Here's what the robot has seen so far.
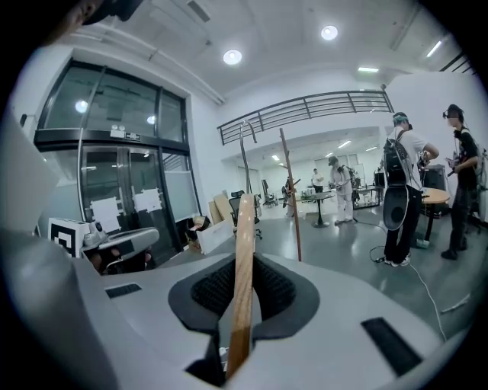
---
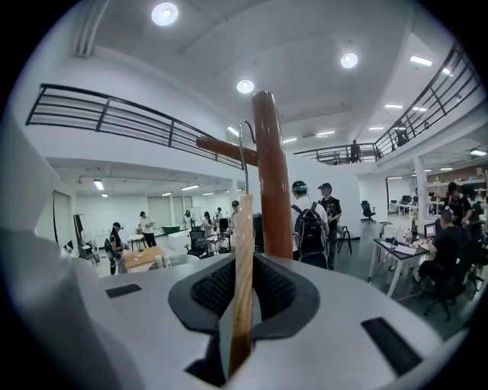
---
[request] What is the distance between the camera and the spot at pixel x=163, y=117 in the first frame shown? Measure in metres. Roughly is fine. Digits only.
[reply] 2.5
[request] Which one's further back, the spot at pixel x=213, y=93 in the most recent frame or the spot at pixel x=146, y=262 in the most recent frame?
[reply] spot at pixel x=213, y=93 in the most recent frame
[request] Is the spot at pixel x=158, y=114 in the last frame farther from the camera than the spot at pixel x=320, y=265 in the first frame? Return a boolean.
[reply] true
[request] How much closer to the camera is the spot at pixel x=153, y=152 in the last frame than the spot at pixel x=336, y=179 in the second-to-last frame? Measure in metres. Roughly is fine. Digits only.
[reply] 0.4
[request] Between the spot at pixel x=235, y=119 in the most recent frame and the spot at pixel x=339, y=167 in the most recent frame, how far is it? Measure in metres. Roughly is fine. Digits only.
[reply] 5.0
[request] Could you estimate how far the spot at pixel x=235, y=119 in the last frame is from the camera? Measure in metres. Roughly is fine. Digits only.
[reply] 5.0
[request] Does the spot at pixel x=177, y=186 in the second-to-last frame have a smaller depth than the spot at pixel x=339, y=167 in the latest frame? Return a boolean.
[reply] true
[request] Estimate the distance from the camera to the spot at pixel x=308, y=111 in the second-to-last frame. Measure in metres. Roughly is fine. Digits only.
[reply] 3.0
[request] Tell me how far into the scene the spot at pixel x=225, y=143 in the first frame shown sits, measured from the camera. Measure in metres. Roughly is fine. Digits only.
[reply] 4.2
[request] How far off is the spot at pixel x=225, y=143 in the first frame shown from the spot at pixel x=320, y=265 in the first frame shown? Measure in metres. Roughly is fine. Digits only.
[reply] 4.6
